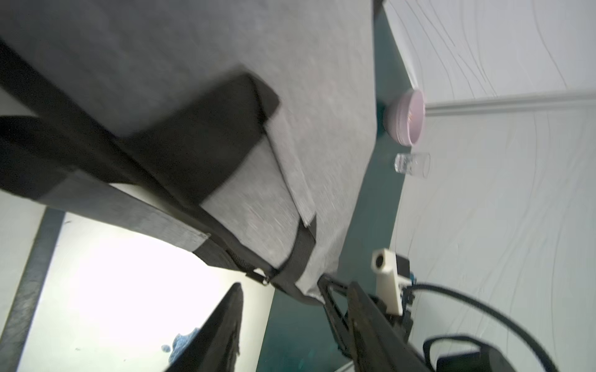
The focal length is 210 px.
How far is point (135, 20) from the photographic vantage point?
0.224ft

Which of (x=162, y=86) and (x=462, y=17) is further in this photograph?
(x=462, y=17)

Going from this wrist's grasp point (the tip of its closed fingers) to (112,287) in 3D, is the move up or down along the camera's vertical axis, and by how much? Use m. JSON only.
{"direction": "down", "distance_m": 0.024}

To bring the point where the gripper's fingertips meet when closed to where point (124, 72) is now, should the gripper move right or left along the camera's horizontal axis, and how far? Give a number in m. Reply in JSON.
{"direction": "left", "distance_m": 0.057}

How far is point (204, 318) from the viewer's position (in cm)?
21.2

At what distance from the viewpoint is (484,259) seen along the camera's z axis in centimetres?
55.4

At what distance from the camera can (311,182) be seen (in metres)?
0.17

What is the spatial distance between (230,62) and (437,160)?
768mm

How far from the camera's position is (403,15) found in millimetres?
469

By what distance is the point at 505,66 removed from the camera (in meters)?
0.50

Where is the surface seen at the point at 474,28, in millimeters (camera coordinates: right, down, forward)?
(384, -309, 447)

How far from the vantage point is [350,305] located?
9.5 centimetres

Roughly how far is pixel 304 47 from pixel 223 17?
2.27 inches

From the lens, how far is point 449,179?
64.6cm

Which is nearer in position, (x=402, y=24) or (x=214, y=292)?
(x=214, y=292)

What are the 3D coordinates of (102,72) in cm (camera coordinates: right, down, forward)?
(-6.1, -3.3, 6.6)

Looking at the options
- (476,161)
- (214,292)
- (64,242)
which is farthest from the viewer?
(476,161)

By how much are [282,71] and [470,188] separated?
0.72 metres

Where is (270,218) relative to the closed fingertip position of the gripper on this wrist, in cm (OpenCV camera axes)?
(-1.7, -2.8, 4.2)

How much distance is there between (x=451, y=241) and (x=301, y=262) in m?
0.63

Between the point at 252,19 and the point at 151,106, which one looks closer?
the point at 151,106

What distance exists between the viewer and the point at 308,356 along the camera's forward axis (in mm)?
364

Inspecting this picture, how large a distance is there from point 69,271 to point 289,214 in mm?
151

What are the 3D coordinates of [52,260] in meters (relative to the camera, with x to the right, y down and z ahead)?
(-0.156, 0.047, 0.133)

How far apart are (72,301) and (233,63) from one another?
0.18 m

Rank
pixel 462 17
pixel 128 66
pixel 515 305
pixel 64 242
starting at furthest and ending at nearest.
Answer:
pixel 515 305 → pixel 462 17 → pixel 64 242 → pixel 128 66

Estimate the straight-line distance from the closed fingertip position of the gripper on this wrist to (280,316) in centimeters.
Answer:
24.1
